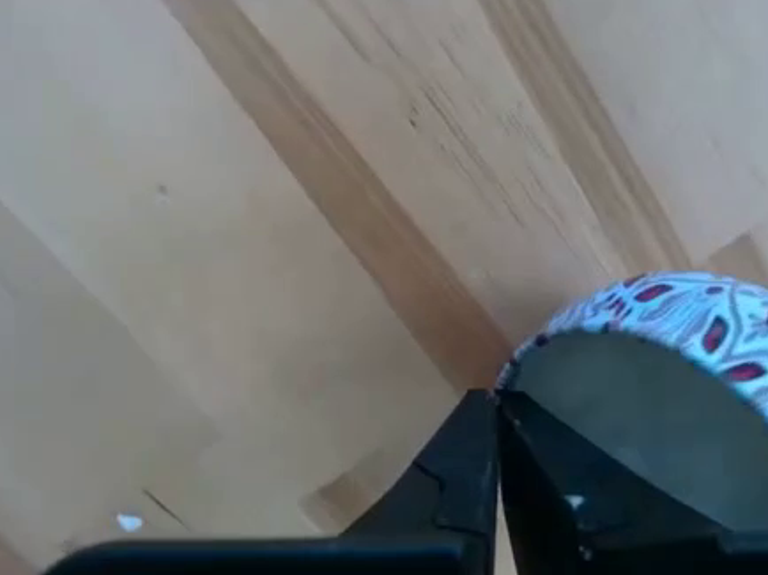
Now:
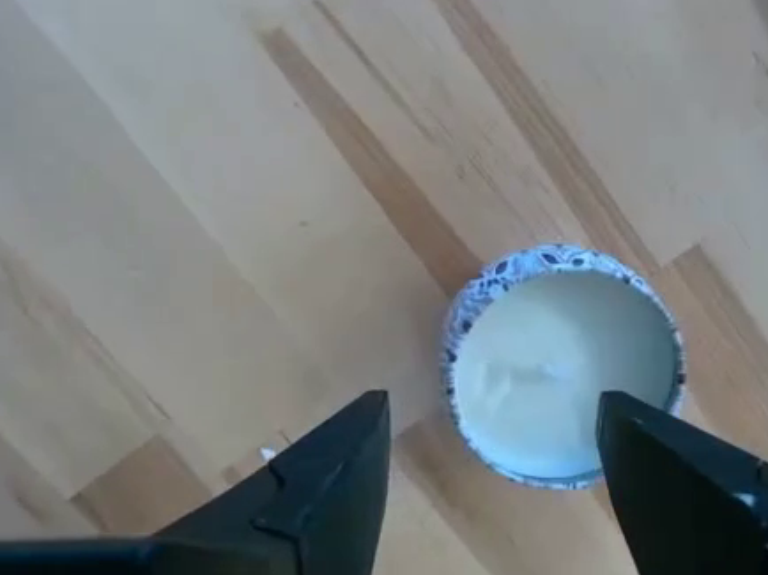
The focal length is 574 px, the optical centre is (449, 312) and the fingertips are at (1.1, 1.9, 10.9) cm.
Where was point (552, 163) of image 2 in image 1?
[552, 104]
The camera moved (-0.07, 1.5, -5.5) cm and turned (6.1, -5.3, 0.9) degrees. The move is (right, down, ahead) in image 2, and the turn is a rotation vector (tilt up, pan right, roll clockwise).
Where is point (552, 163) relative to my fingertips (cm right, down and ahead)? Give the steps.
In image 1: (552, 104)
Lens distortion: small
With the camera's turn undone = (552, 104) rotated by (-6.1, 5.3, -0.9) degrees = (601, 165)
Shift in x = 601 − 552 = 49 px
Pixels from centre = 601 − 449 = 152 px
Depth = (focal length × move right − pixels from centre × move ahead) / shift = (574 × (-0.07) − 152 × (-5.5)) / 49 = (-40.18 − (-836)) / 49 = 795.82 / 49 = 16.2 cm
Right of the camera = (x − centre x) × depth / focal length = (552 − 449) × 16.2 / 574 = 2.9 cm
Down from the camera = (y − centre y) × depth / focal length = (163 − 312) × 16.2 / 574 = -4.2 cm
From the fingertips = (right, down, depth) − fingertips = (2.9, -4.2, 16.2) − (1.1, 1.9, 10.9) = (1.8, -6.1, 5.3) cm
If I closed now, would that point be between the fingertips? no
